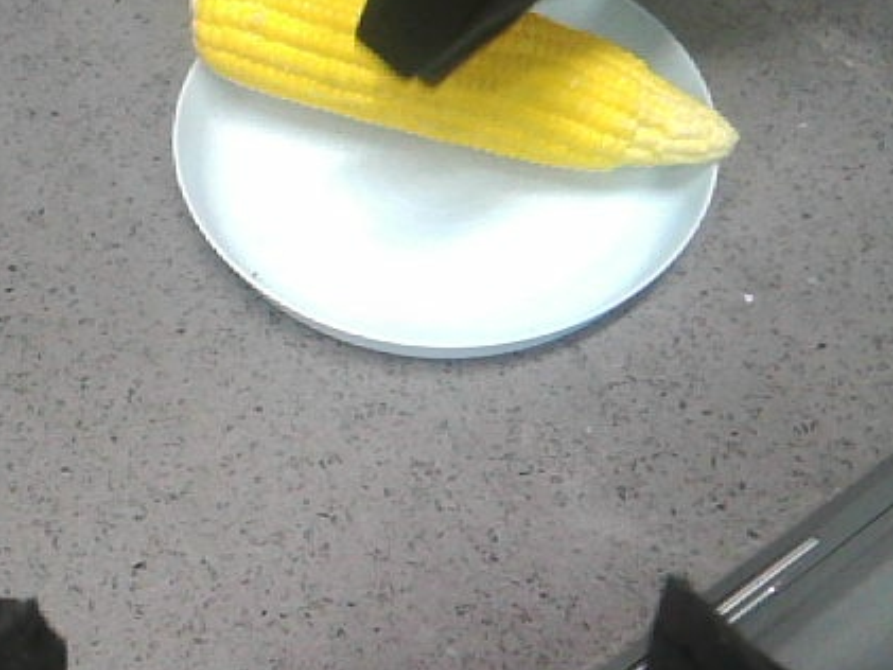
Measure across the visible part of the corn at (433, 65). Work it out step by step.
Real size ~ 17.9 cm
Edge pixels: (193, 14), (732, 130)
Size in the image = sqrt((732 - 193)**2 + (130 - 14)**2) = 551 px
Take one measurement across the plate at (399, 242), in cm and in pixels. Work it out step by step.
Real size ~ 15.6 cm
Edge pixels: (178, 183), (652, 279)
Size in the image = sqrt((652 - 178)**2 + (279 - 183)**2) = 484 px
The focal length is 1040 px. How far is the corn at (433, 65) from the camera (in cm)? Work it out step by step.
Depth = focal length * real size / size in the image = 1040 * 17.9 / 551 = 33.8 cm
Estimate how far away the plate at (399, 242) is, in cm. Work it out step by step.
Depth = focal length * real size / size in the image = 1040 * 15.6 / 484 = 33.5 cm
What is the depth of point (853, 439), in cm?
31.7
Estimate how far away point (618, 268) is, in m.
0.34
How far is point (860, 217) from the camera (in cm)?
35.7
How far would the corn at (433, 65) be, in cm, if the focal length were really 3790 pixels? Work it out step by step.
Depth = focal length * real size / size in the image = 3790 * 17.9 / 551 = 123.1 cm
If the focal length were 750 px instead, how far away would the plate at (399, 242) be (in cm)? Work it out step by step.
Depth = focal length * real size / size in the image = 750 * 15.6 / 484 = 24.2 cm
